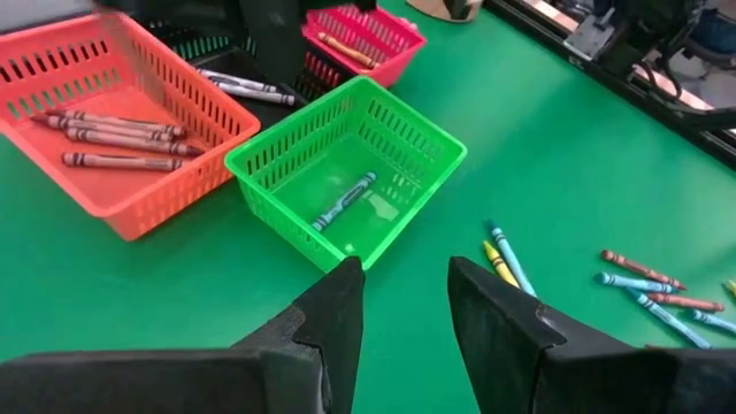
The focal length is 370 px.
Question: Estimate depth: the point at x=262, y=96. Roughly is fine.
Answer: In camera coordinates, the point at x=262, y=96 has a depth of 0.34 meters.

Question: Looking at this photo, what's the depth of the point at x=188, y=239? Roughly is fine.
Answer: The picture puts the point at x=188, y=239 at a depth of 0.25 meters.

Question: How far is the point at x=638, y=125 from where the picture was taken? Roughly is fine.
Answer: As far as I can tell, the point at x=638, y=125 is 0.53 meters from the camera.

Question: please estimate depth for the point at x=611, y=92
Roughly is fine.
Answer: Along the camera's viewing axis, the point at x=611, y=92 is 0.56 meters out.

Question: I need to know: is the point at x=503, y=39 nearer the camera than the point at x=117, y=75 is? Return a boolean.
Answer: False

